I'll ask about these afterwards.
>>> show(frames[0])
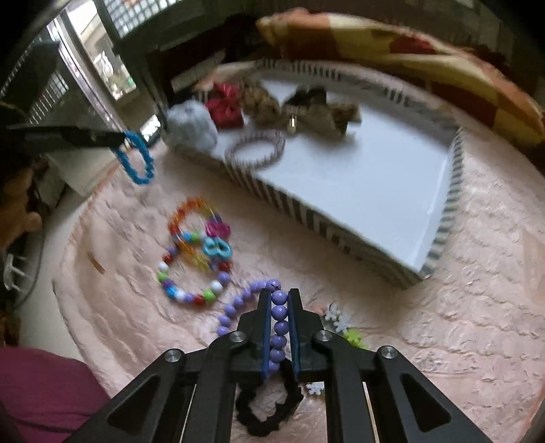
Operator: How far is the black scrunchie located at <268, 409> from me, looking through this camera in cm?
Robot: 11.4
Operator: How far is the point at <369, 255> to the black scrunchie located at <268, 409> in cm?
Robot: 12.8
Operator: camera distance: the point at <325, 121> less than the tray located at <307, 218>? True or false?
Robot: False.
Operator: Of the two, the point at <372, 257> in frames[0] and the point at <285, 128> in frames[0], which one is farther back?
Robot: point at <285, 128> in frames[0]
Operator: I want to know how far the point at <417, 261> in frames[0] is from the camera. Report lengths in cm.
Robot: 13.1
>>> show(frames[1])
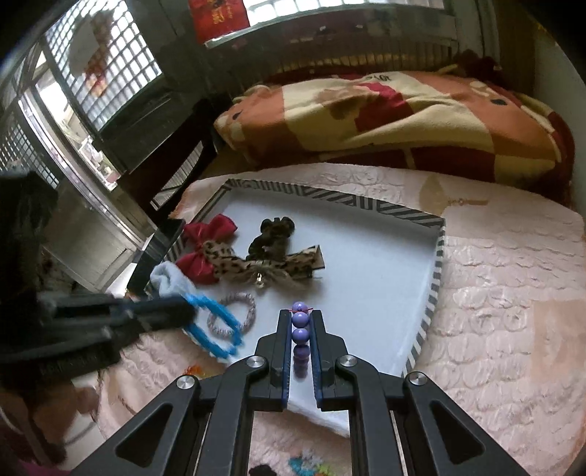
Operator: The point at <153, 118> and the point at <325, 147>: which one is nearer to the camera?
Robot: point at <325, 147>
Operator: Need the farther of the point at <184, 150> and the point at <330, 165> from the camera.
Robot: point at <184, 150>
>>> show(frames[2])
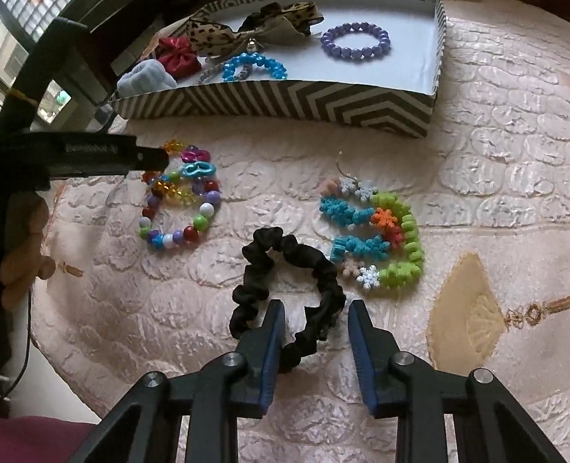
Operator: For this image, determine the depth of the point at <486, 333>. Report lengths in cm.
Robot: 9.4
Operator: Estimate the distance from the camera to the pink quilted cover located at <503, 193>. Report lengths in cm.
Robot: 11.4
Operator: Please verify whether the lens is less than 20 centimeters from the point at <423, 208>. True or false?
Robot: True.
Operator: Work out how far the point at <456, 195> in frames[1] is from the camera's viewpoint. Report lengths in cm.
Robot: 23.4
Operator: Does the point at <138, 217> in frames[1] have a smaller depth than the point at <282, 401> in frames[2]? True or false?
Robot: False.
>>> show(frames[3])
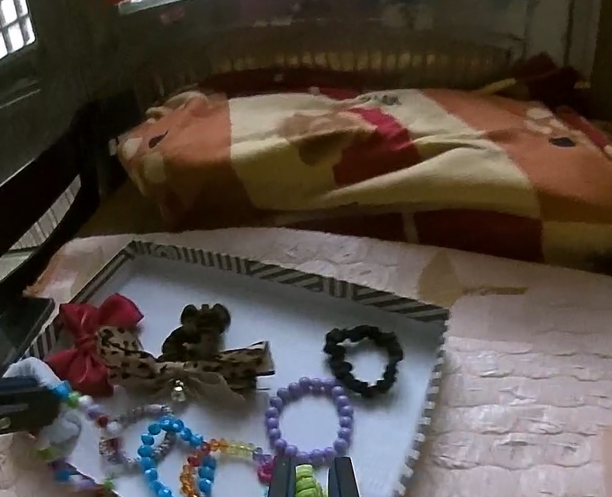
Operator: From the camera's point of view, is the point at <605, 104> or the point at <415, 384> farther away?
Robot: point at <605, 104>
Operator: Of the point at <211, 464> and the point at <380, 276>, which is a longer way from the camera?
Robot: point at <380, 276>
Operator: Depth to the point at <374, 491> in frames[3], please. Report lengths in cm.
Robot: 22.4
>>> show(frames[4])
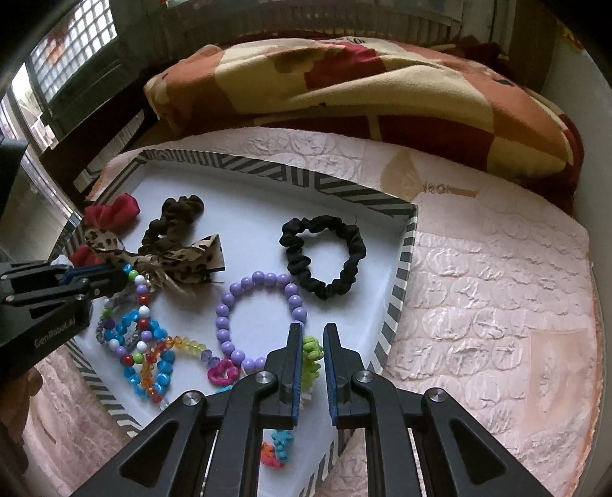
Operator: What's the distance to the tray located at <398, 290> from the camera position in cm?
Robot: 13.0
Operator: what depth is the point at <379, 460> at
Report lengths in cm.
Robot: 4.3
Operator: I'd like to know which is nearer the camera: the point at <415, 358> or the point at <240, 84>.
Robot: point at <415, 358>
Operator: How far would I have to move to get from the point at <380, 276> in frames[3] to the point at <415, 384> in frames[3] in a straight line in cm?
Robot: 11.3
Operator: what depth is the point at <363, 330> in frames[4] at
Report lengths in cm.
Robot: 14.8
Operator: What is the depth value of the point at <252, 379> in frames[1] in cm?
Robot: 7.0
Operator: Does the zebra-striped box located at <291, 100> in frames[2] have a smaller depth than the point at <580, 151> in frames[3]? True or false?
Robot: True.
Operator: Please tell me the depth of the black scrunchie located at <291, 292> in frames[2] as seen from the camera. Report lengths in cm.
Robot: 13.1
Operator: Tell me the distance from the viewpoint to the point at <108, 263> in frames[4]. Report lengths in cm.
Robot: 14.7
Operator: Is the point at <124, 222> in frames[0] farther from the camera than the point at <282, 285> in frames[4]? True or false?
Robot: True.
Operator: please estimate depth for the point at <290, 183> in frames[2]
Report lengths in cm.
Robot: 15.5
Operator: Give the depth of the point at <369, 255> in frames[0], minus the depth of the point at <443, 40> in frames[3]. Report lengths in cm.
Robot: -44.2
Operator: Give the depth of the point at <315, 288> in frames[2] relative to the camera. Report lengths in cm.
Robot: 12.9
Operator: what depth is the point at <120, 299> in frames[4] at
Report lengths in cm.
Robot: 15.9
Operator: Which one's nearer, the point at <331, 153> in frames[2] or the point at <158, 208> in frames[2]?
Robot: point at <331, 153> in frames[2]
